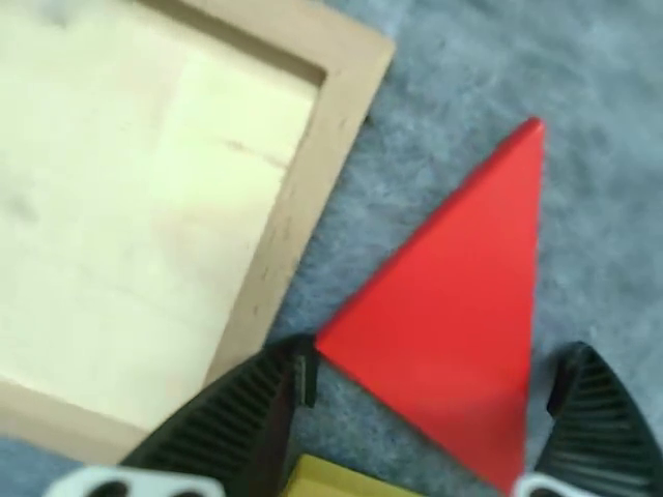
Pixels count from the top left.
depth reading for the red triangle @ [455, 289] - 99 millimetres
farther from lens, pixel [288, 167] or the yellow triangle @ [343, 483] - the yellow triangle @ [343, 483]
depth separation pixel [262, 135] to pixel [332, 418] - 25 millimetres
